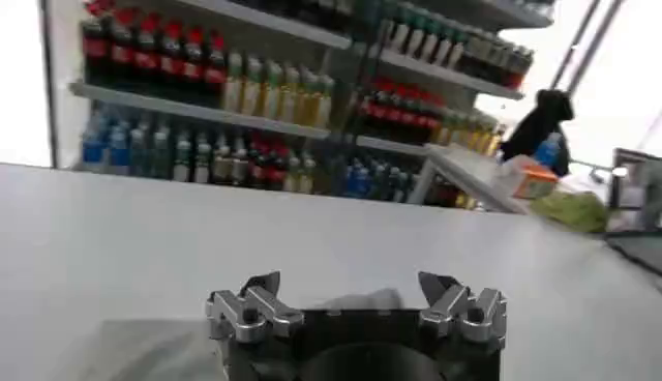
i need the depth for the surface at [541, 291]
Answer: Around 57.5 centimetres.
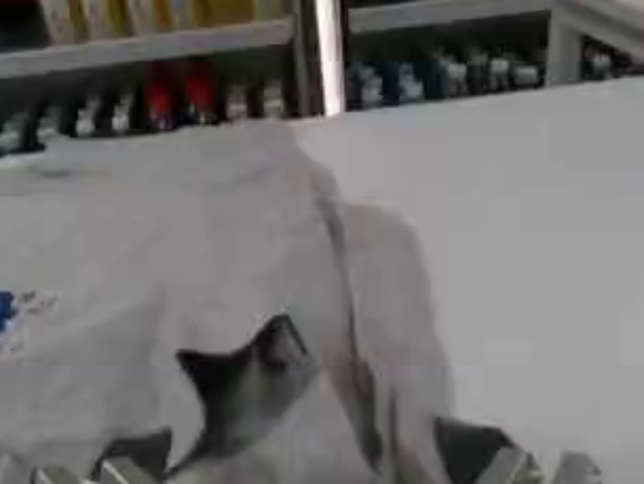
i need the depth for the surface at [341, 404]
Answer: Around 26.5 centimetres.
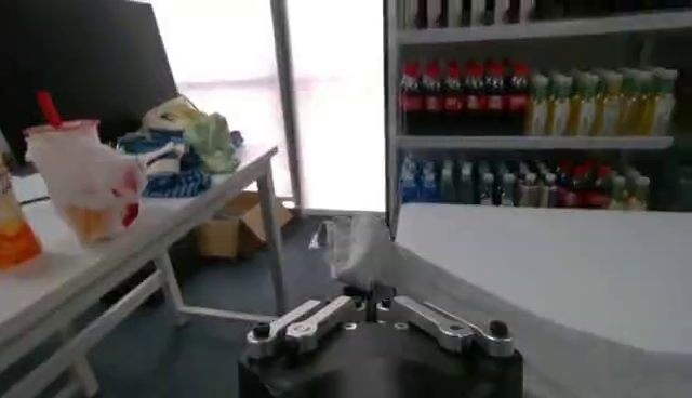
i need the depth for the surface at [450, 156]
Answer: Around 148.9 centimetres.
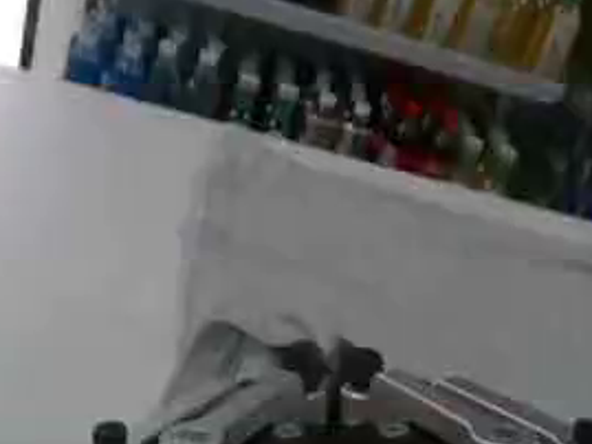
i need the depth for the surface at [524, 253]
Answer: Around 49.2 centimetres.
